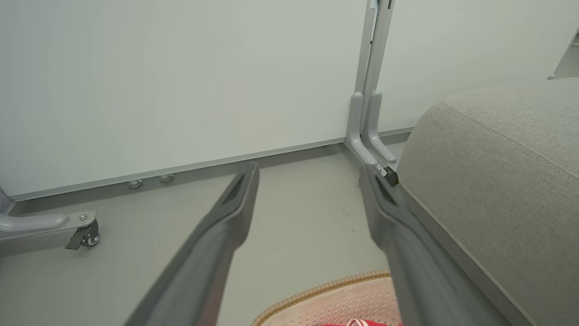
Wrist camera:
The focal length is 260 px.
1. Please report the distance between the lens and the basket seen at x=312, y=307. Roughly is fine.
roughly 15 in
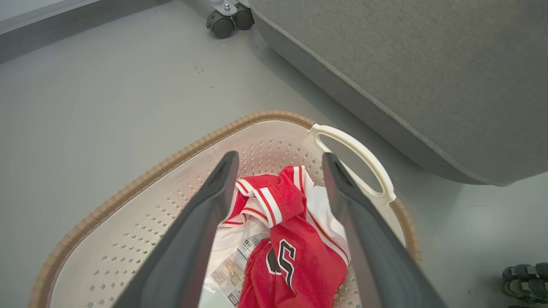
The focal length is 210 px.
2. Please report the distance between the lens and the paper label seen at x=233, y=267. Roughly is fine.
roughly 12 in
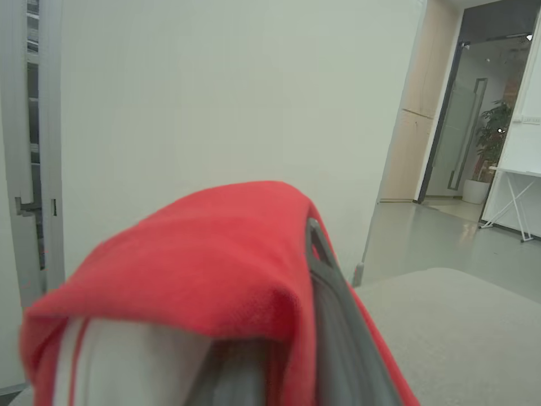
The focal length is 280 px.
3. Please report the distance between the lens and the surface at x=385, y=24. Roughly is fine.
roughly 33 in
